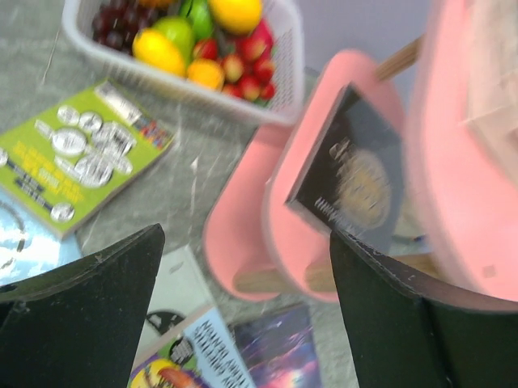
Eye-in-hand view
**how far is the hand from the lime-green book near (79,151) at the finger tips
[m] Just the number.**
0.331

